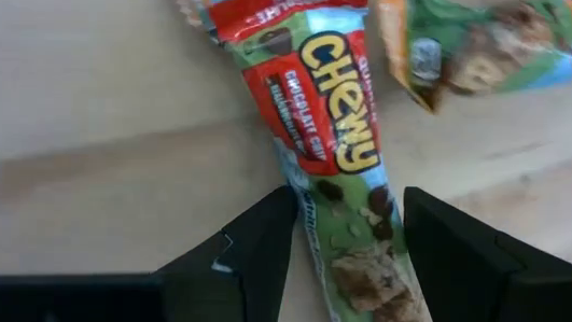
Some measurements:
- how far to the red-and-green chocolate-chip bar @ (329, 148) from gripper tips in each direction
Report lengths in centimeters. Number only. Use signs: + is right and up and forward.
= (-0.7, +2.4, -1.7)
